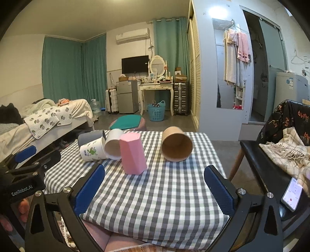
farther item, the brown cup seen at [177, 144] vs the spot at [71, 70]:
The spot at [71, 70]
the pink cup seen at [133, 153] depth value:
0.27 m
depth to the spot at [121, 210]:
0.19 m
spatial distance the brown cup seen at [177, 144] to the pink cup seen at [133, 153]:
0.17 m
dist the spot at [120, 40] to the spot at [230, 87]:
2.91 m
